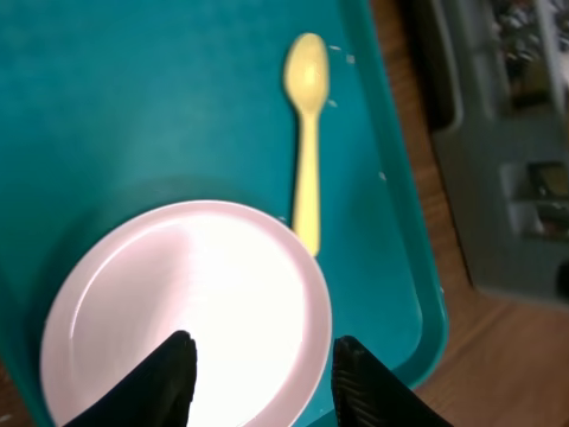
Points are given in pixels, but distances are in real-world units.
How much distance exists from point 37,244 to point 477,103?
1.036 ft

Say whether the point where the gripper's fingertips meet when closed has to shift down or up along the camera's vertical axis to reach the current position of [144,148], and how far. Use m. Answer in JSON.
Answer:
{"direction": "up", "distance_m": 0.075}

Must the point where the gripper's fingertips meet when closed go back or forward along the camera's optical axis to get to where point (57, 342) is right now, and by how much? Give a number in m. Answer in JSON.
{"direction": "forward", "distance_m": 0.120}

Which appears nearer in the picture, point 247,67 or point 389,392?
point 389,392

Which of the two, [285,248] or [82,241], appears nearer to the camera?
[82,241]

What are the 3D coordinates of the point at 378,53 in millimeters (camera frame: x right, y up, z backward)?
(70, 120, -292)

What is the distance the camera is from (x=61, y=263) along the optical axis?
0.741 ft

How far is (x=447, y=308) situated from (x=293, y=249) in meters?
0.183

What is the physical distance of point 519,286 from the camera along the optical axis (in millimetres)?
328

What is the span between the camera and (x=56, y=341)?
0.214 m

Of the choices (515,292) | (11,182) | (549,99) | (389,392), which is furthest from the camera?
(515,292)

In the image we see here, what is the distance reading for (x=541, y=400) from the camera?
428 millimetres

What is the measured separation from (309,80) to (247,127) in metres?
0.056

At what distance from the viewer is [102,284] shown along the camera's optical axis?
0.230 m

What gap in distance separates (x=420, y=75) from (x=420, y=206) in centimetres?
11.3

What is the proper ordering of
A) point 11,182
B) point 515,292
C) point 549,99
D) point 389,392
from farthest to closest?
point 515,292 > point 549,99 > point 11,182 > point 389,392

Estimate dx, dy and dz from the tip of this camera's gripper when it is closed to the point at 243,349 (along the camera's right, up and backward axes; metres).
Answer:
(-0.024, -0.064, -0.181)

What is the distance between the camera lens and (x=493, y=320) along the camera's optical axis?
0.390m

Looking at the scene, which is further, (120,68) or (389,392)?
(120,68)

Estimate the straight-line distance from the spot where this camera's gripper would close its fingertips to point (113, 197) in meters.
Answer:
0.179

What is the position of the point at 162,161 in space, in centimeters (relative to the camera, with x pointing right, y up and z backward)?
(-7.9, 3.3, -24.6)

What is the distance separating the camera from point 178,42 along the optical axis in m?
0.245

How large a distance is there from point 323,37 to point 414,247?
0.184 meters

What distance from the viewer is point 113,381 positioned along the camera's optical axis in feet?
0.788

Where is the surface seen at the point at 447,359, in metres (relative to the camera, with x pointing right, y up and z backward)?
(0.153, -0.138, -0.368)

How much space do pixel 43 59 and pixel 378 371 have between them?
243 mm

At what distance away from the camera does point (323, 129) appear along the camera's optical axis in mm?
293
